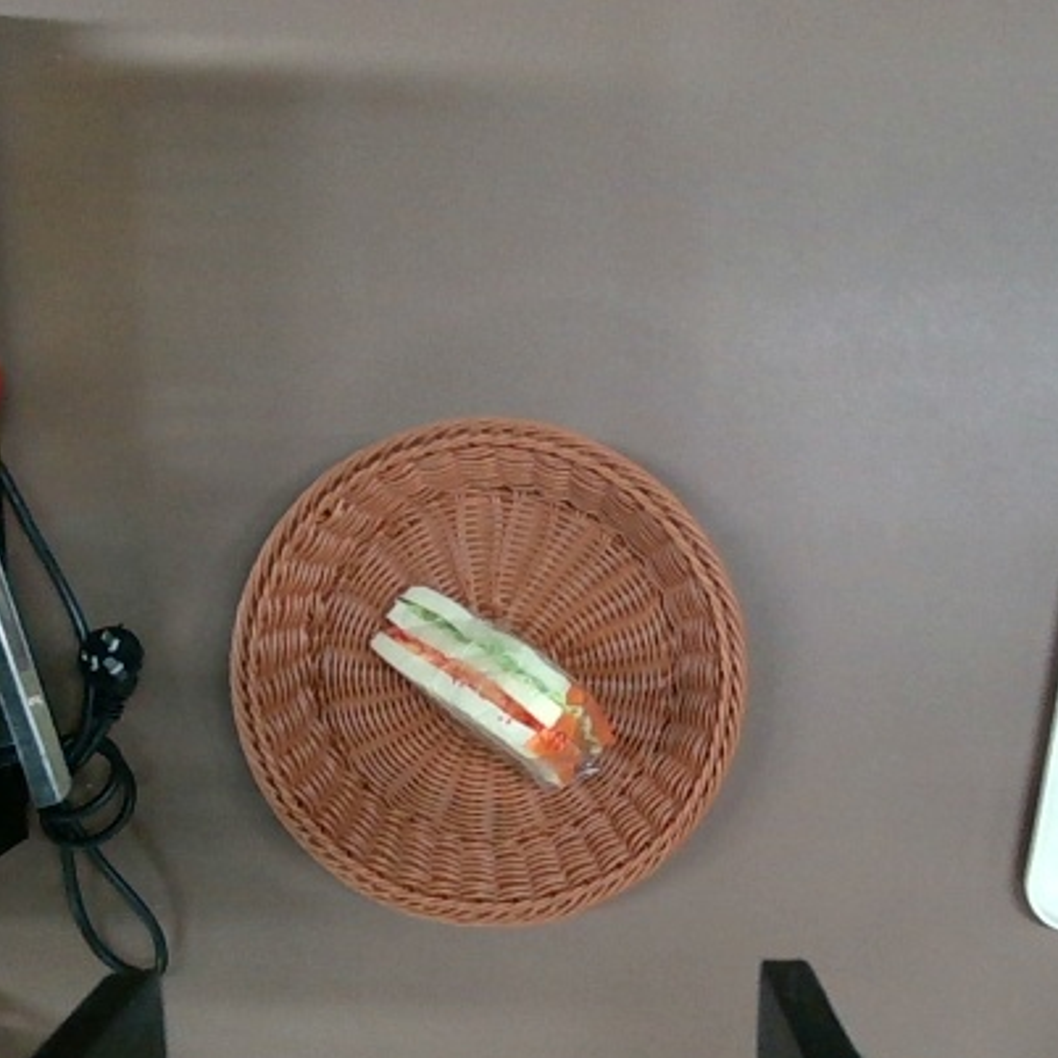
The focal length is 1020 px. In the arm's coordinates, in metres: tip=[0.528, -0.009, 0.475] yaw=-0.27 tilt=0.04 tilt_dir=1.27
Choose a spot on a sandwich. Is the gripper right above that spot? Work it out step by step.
Sandwich: at (496, 690)
Going straight down, the gripper lands at: (569, 631)
Error right in the picture ≈ -0.041 m
Error up in the picture ≈ -0.028 m
Picture right, in the arm's axes = (cos(yaw), sin(yaw)) = (cos(-0.27), sin(-0.27)) = (0.964, -0.267)
Picture up, in the arm's axes = (-sin(yaw), cos(yaw)) = (0.267, 0.964)
Move = error right · picture right + error up · picture up = -0.041 · (0.964, -0.267) + (-0.028) · (0.267, 0.964) = (-0.047, -0.016) m
New position = tip + move = (0.528, -0.009) + (-0.047, -0.016) = (0.481, -0.025) m
Length of the move = √((-0.047)² + (-0.016)²) = 0.050 m
Lined up (within 0.02 m)? 0.050 ≥ 0.02, so no
